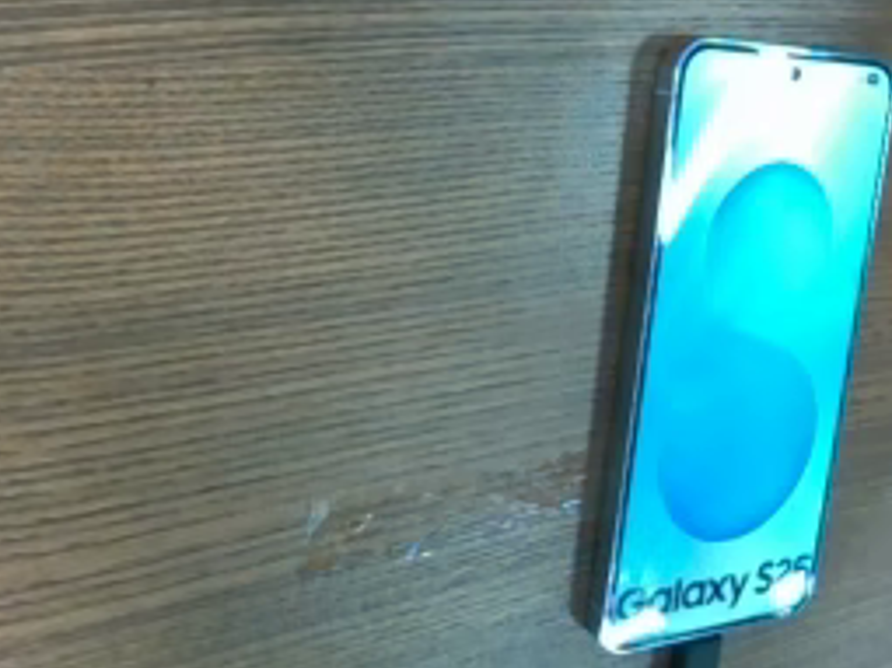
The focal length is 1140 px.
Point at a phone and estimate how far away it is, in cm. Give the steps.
Location: (764, 183)
Edge pixels: (702, 635), (783, 46)
Span in the image = √((783 - 702)² + (635 - 46)²) = 595 px
Real span ≈ 14.5 cm
Depth = focal length × real span / span in the image = 1140 × 14.5 / 595 = 27.8 cm
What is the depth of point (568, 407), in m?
0.26
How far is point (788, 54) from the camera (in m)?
0.26
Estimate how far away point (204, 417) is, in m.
0.21
